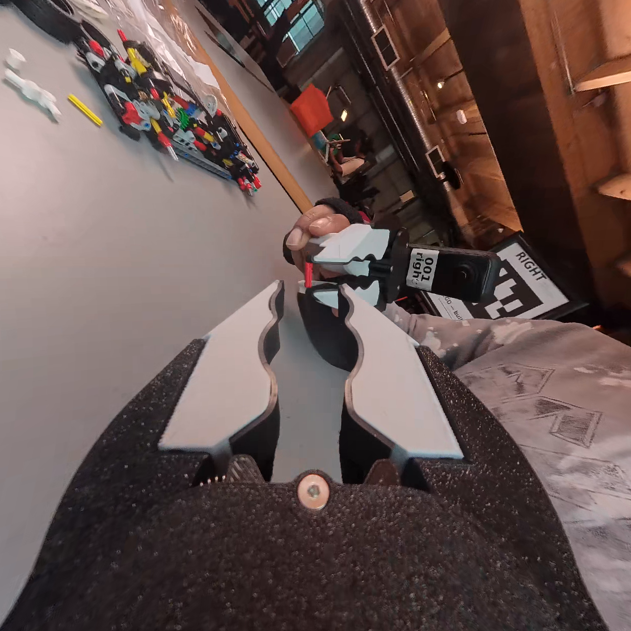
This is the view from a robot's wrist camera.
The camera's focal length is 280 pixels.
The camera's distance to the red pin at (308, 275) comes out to 0.174 metres.
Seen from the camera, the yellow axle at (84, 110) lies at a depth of 0.215 metres.
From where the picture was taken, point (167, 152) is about 0.294 metres away.
